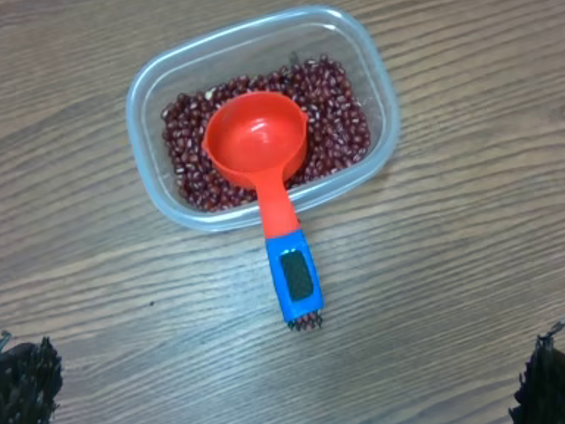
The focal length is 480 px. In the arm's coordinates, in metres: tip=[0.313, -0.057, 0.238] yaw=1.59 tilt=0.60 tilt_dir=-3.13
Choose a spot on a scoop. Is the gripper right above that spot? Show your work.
Scoop: at (258, 128)
Where the gripper would land: (295, 313)
Error right in the image ≈ -0.025 m
Error up in the image ≈ 0.115 m
Image right, in the arm's axes = (cos(yaw), sin(yaw)) = (cos(1.59), sin(1.59)) = (-0.019, 1.000)
Image up, in the arm's axes = (-sin(yaw), cos(yaw)) = (-1.000, -0.019)
Move = error right · image right + error up · image up = -0.025 · (-0.019, 1.000) + 0.115 · (-1.000, -0.019) = (-0.115, -0.027) m
Target = tip + move = (0.313, -0.057) + (-0.115, -0.027) = (0.198, -0.084) m
Length of the move = √((-0.115)² + (-0.027)²) = 0.118 m
Lined up (within 0.02 m)? 0.118 ≥ 0.02, so no
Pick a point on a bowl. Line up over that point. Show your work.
Bowl: at (303, 33)
Where the gripper would land: (295, 313)
Error right in the image ≈ 0.005 m
Error up in the image ≈ 0.173 m
Image right, in the arm's axes = (cos(yaw), sin(yaw)) = (cos(1.59), sin(1.59)) = (-0.019, 1.000)
Image up, in the arm's axes = (-sin(yaw), cos(yaw)) = (-1.000, -0.019)
Move = error right · image right + error up · image up = 0.005 · (-0.019, 1.000) + 0.173 · (-1.000, -0.019) = (-0.173, 0.002) m
Target = tip + move = (0.313, -0.057) + (-0.173, 0.002) = (0.140, -0.055) m
Length of the move = √((-0.173)² + 0.002²) = 0.173 m
Lined up before moving (within 0.02 m)? 0.173 ≥ 0.02, so no
